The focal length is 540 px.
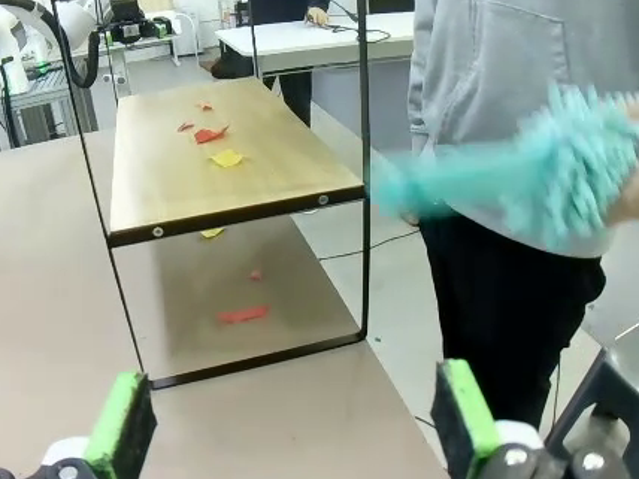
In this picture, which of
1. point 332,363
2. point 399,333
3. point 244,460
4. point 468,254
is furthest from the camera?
point 399,333

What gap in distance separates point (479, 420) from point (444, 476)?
28.7 centimetres

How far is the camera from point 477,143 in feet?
2.045

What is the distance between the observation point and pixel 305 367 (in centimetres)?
47.1

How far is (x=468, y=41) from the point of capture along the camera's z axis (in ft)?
1.963

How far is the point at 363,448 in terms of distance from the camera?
1.277 ft

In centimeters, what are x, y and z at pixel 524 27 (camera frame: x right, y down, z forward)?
(21.9, -21.6, 51.4)

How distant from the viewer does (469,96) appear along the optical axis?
611 mm

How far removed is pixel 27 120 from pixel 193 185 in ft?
7.614

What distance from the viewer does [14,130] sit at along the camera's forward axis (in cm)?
205.2

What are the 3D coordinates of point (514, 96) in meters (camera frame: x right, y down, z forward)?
(0.215, -0.152, 0.557)

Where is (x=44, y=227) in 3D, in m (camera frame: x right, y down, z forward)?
(-0.415, -0.016, 0.753)

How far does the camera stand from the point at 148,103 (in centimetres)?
67.0

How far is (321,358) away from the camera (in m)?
0.479

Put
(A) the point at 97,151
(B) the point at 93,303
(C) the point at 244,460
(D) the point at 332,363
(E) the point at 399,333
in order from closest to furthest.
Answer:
(C) the point at 244,460, (D) the point at 332,363, (B) the point at 93,303, (A) the point at 97,151, (E) the point at 399,333

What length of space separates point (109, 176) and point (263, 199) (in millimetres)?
589

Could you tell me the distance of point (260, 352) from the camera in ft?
1.601

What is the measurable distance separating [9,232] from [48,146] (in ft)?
1.326

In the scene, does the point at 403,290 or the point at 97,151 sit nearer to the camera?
the point at 97,151

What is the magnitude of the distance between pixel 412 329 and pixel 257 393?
129.4cm

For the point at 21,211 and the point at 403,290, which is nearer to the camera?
the point at 21,211

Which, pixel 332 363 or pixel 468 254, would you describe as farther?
pixel 468 254

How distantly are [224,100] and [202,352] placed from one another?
0.306 metres
